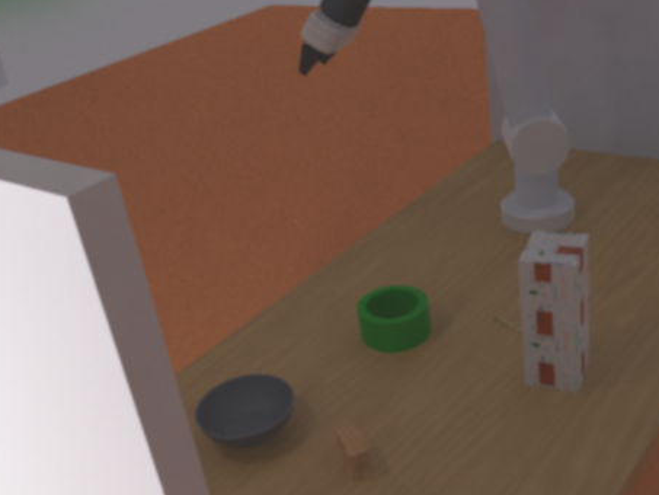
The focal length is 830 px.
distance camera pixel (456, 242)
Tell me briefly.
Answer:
It's roughly 1390 millimetres from the lens.
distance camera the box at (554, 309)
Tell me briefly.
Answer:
It's roughly 958 millimetres from the lens.
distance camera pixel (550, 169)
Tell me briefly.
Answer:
It's roughly 1322 millimetres from the lens.
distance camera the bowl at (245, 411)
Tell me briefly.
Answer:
It's roughly 1063 millimetres from the lens.
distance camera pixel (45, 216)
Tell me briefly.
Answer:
It's roughly 284 millimetres from the lens.
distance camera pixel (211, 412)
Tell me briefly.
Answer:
It's roughly 1044 millimetres from the lens.
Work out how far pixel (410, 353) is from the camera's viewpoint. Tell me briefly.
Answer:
I'd estimate 1129 millimetres.
